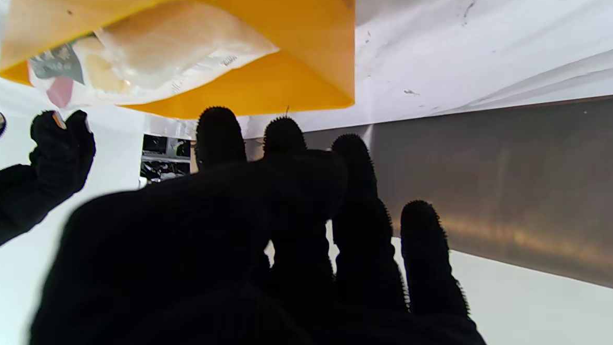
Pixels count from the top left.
Tell me the distance from the viewpoint to the box located at 272,84. Use mm.
=> 196 millimeters
The spot at 562,314 — depth, in mm?
=> 282 millimeters
need distance the spot at 454,22 to the spot at 562,314
Use mm.
=> 312 millimeters
i need the depth for the spot at 504,90
Use mm.
=> 281 millimeters
The spot at 454,22 is less than 100 millimeters from camera, true? Return a boolean.
=> False
What's the range from the camera to the spot at 585,215, in mm?
=> 277 millimeters
Can you tell how far the spot at 489,312 is from the camera, in mm?
=> 329 millimeters
